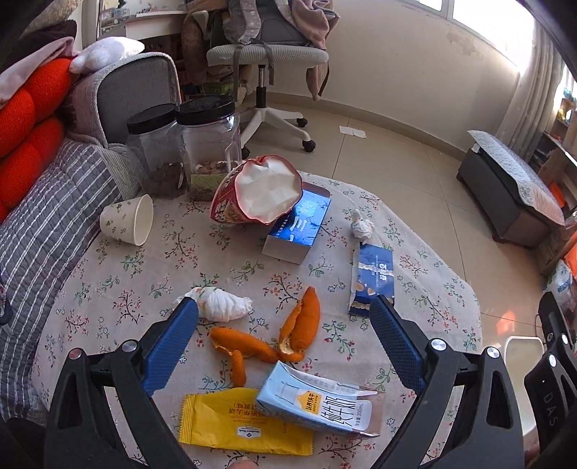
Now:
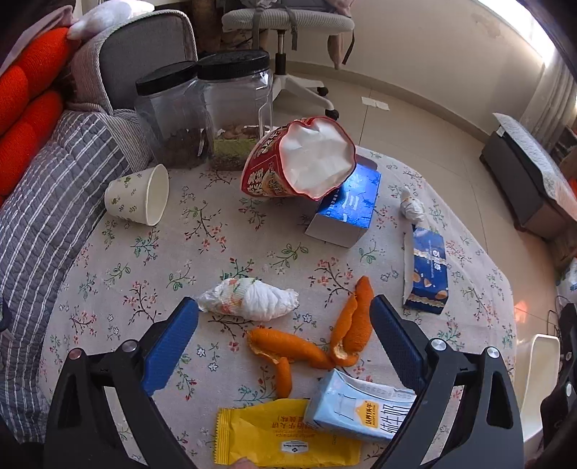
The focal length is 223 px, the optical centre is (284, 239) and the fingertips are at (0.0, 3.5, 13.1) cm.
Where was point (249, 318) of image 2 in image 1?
[211, 319]
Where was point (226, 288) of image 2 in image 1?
[194, 294]
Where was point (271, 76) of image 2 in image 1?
[240, 116]
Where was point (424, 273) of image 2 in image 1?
[368, 283]
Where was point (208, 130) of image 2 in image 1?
[186, 166]
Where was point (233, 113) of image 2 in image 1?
[206, 152]
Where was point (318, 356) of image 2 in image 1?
[267, 352]
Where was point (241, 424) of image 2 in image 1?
[203, 409]
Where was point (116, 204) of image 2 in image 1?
[109, 225]
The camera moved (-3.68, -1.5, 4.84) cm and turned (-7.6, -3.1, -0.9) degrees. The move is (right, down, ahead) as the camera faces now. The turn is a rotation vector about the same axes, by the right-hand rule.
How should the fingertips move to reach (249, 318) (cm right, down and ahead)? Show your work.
Match in image 1: (211, 319)
Lens distortion: too large to triangulate
Estimated depth ~ 18.8 cm
Right of the camera ~ -3.1 cm
Down from the camera ~ 7.1 cm
From the fingertips = (right, down, depth) - fingertips = (-3.1, 7.1, 18.8) - (0.0, 3.5, 13.1) = (-3.1, 3.6, 5.7) cm
Is that point where the fingertips would close? no
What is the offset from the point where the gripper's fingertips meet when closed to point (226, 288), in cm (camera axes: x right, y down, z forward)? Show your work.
Match in image 1: (194, 294)
Lens distortion: too large to triangulate
Estimated depth ~ 19.0 cm
Right of the camera ~ -5.1 cm
Down from the camera ~ 4.4 cm
From the fingertips = (right, down, depth) - fingertips = (-5.1, 4.4, 19.0) - (0.0, 3.5, 13.1) = (-5.1, 0.9, 5.9) cm
Is that point where the fingertips would close? no
